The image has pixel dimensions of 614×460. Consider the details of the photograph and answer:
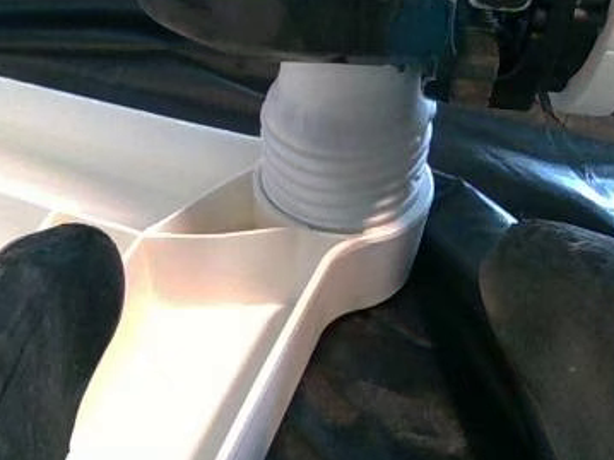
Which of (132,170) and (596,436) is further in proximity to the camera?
(132,170)

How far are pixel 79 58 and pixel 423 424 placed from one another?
0.244 m

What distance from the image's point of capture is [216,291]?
213 mm

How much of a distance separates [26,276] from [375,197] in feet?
0.477

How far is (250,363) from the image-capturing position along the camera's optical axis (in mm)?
204

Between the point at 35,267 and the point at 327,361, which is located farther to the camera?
the point at 327,361

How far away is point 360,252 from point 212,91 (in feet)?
0.465

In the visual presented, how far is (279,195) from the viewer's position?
0.704 ft

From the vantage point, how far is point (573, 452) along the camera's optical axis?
8.5cm

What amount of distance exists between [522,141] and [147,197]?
165 mm

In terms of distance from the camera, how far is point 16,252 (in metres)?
0.079

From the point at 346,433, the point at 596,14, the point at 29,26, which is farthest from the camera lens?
the point at 29,26

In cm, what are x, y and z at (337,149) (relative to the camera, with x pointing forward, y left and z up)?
(20.0, -0.8, 2.3)

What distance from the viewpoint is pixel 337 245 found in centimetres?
21.0

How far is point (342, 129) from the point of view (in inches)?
7.70

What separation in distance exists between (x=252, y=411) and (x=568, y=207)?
6.41 inches

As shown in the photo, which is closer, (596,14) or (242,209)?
(596,14)

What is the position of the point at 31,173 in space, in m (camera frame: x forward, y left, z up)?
(0.262, 0.107, 0.022)

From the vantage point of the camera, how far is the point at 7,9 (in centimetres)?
36.2

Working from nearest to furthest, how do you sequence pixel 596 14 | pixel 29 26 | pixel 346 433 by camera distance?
pixel 596 14, pixel 346 433, pixel 29 26

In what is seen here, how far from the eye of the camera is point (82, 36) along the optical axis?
0.348m

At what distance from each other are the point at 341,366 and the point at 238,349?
32mm

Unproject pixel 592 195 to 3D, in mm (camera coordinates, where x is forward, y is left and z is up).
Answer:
(283, -111, 14)
